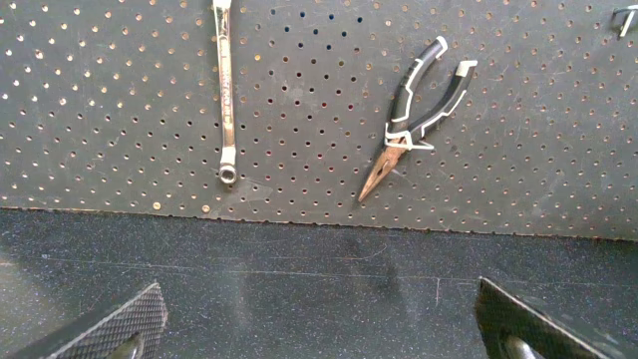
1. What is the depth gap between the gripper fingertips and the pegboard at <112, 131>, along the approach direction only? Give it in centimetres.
22 centimetres
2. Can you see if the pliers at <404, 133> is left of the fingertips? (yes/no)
No
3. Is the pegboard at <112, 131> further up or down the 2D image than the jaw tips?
Up
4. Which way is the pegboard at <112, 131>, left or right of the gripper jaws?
Left
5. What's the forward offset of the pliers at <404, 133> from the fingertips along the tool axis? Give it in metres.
0.23 metres
